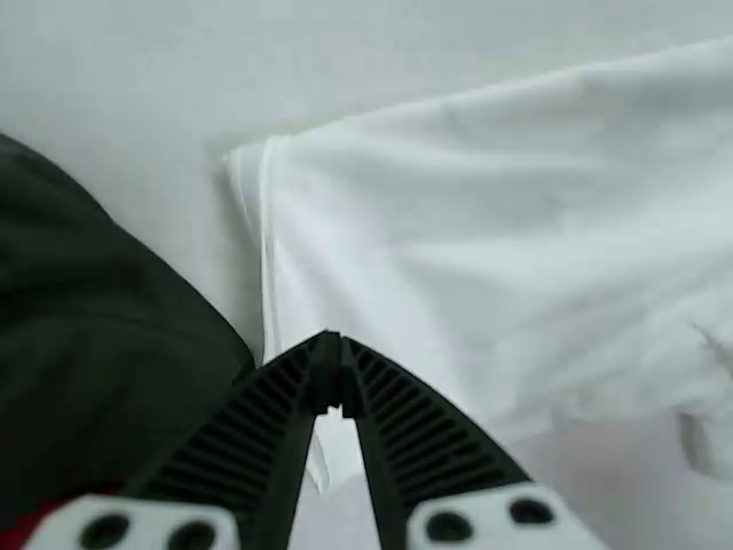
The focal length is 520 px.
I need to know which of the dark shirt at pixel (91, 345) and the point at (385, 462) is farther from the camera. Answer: dark shirt at pixel (91, 345)
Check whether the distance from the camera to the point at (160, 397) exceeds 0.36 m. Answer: No
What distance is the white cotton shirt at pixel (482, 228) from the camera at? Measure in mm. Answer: 204
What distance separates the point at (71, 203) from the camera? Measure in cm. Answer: 18.3
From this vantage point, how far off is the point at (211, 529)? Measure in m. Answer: 0.071
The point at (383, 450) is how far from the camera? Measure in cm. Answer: 9.2
